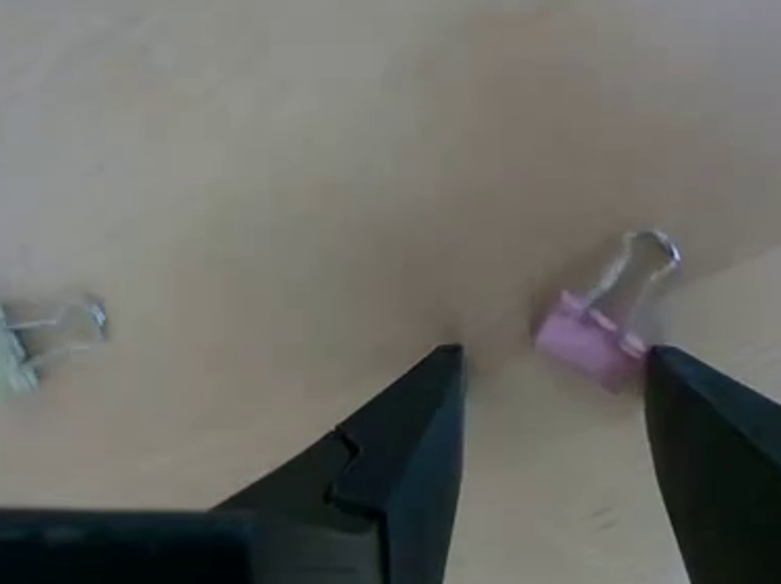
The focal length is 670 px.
Q: Panning which way, right or left, would be sensible if you want the pale green clip at x=13, y=343 centred in the shot? Answer in JSON.
A: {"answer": "left"}
Q: After a quarter turn clockwise, is the small pink binder clip at x=594, y=318 below or above the pale green clip at x=13, y=343? Answer in JSON.
A: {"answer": "below"}
